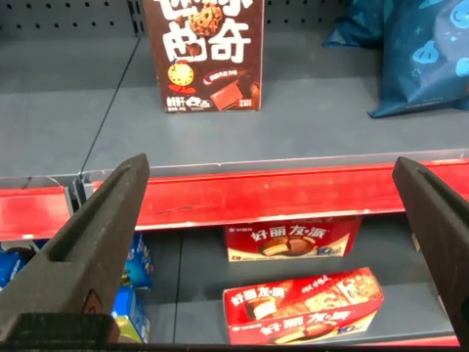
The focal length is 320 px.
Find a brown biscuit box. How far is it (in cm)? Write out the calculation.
Position in the image: (205, 32)
Endpoints: (153, 56), (261, 56)
Size in the image = 261 - 153 = 108 px
Actual size: about 8.8 cm
Distance = focal length * actual size / size in the image = 320 * 8.8 / 108 = 26.1 cm
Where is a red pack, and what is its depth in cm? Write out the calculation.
Position in the image: (298, 311)
Endpoints: (227, 322), (383, 297)
Size in the image = sqrt((383 - 227)^2 + (322 - 297)^2) = 158 px
Actual size: about 24.1 cm
Distance = focal length * actual size / size in the image = 320 * 24.1 / 158 = 48.8 cm
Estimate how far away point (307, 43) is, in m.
0.432
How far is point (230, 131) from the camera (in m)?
0.275
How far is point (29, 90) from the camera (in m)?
0.334
